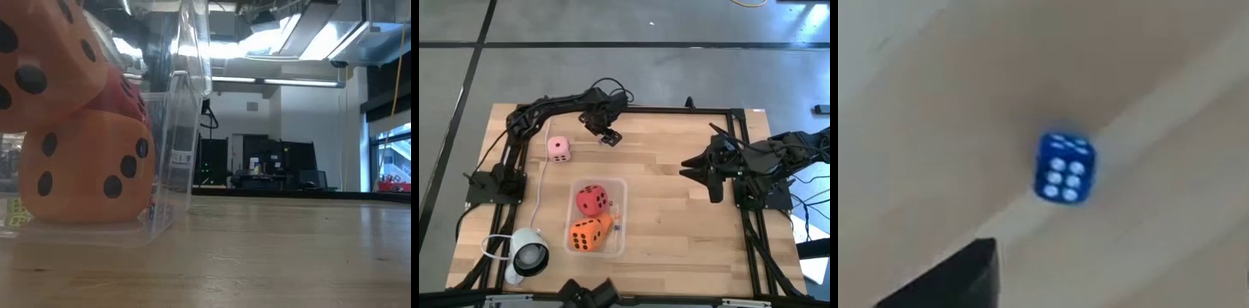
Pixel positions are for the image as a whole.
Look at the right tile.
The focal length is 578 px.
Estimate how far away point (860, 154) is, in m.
0.140
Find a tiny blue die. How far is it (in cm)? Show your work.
Pixel: (1061, 168)
Edges: (1064, 132), (1064, 204)
Size in pixels = 204 − 132 = 72 px
Real size ≈ 1.8 cm
Distance from the camera = focal length × real size ÷ size in pixels = 578 × 1.8 ÷ 72 = 14.5 cm
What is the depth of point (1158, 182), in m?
0.148
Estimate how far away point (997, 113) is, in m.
0.138
